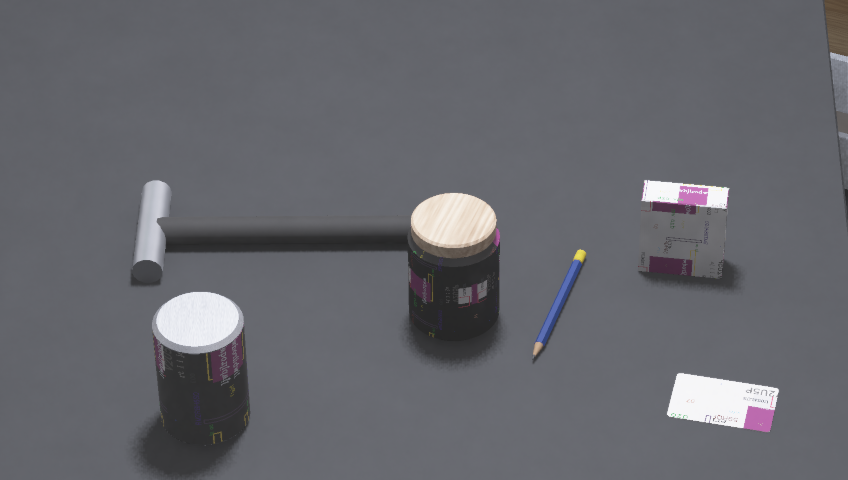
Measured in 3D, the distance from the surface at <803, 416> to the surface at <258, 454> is 0.45 meters.
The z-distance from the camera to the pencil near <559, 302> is 2.39 meters.
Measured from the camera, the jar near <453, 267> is 2.31 meters away.
